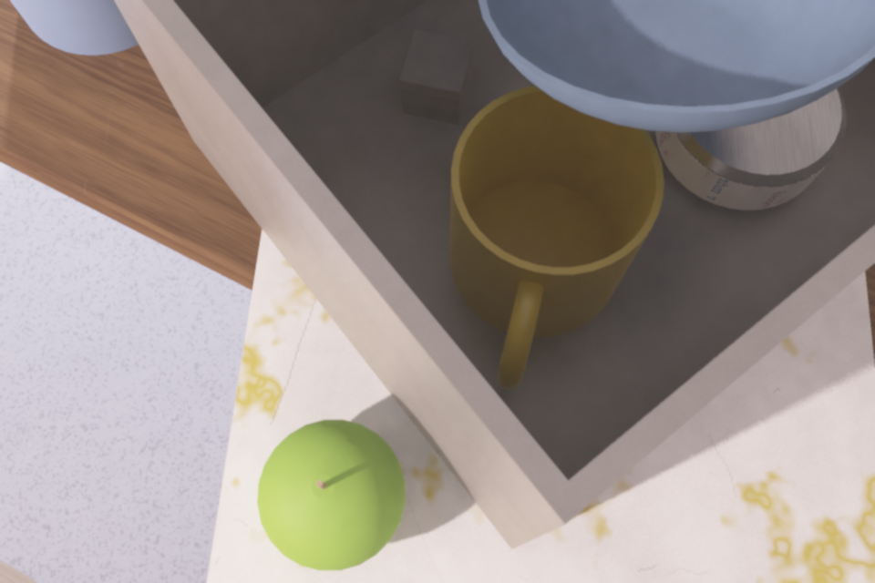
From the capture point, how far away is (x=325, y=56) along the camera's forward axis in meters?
0.440

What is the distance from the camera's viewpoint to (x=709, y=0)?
1.198 ft

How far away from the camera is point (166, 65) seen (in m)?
0.318

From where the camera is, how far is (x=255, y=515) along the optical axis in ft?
1.224

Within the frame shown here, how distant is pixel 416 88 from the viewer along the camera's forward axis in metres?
0.412

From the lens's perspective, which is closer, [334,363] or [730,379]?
[730,379]

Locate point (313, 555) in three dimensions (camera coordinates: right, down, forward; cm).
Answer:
(-4.8, 10.3, 32.4)

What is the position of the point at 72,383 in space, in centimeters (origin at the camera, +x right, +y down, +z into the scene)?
(-58.0, 14.6, 132.2)

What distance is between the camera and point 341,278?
27.5cm

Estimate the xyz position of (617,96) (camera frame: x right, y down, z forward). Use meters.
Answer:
(0.073, -0.079, 0.336)

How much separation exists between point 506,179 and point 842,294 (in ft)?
0.568

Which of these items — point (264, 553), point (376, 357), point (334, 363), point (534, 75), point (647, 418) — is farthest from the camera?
point (334, 363)

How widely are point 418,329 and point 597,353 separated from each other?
18.9 centimetres

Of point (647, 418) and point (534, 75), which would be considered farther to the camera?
point (534, 75)

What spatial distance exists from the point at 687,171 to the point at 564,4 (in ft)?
0.336

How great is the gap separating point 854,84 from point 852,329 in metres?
0.136

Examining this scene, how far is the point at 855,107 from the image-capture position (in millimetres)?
436

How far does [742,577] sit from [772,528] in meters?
0.026

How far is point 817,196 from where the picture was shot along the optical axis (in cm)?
42.0

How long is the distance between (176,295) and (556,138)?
110.6cm

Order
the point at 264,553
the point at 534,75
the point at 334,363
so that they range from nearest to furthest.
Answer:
the point at 534,75 → the point at 264,553 → the point at 334,363

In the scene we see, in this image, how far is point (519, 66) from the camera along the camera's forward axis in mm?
306
